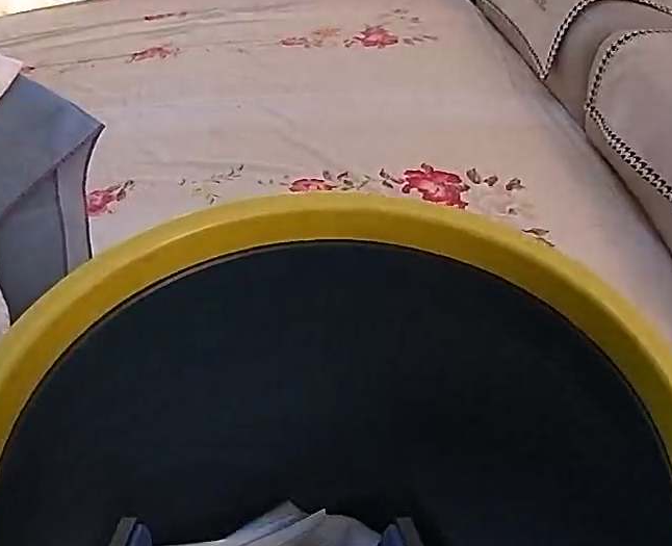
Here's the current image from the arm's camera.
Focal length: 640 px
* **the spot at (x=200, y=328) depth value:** 248 millimetres
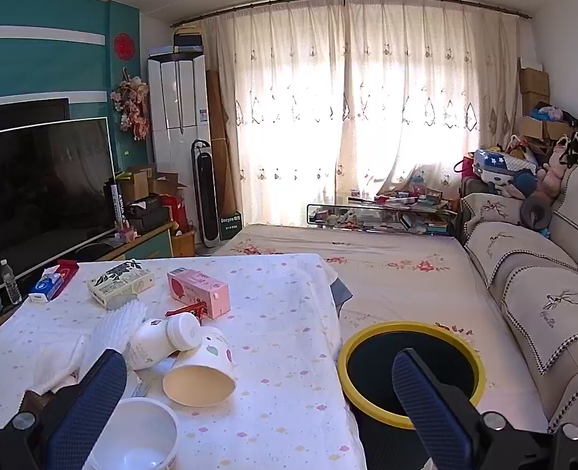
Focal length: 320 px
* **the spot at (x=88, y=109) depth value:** 2076 millimetres
